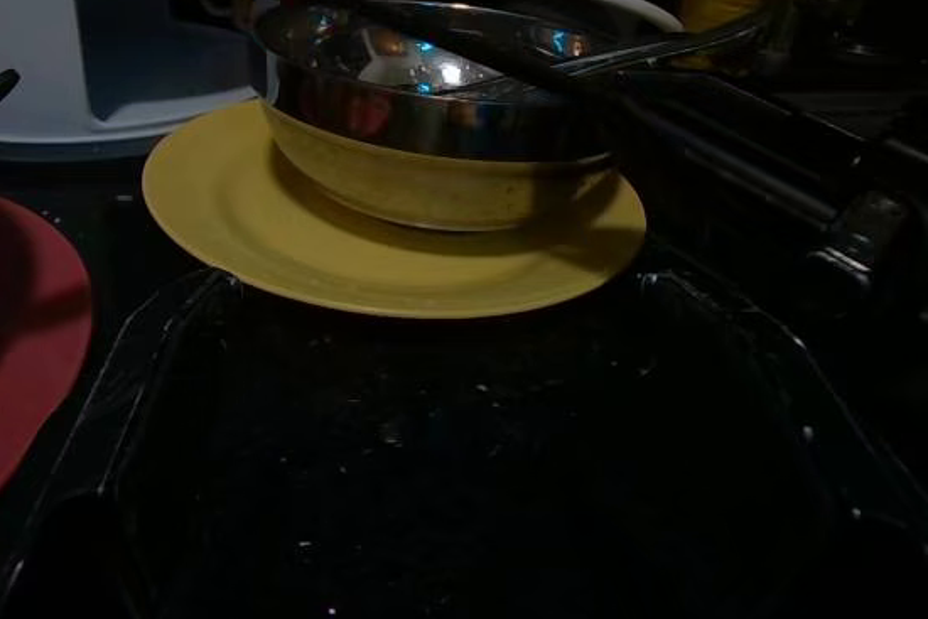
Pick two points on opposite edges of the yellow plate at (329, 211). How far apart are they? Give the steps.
Physical size ≈ 19.2 cm
Opposite edges: (142, 175), (624, 269)
Apparent size = sqrt((624 - 142)^2 + (269 - 175)^2) = 491 px
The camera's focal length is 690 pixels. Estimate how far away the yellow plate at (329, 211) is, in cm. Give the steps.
Depth = focal length * physical size / apparent size = 690 * 19.2 / 491 = 27.0 cm
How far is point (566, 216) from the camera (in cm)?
29.2
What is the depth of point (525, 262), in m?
0.27
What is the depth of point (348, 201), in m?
0.27
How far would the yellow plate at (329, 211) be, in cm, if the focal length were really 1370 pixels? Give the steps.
Depth = focal length * physical size / apparent size = 1370 * 19.2 / 491 = 53.6 cm
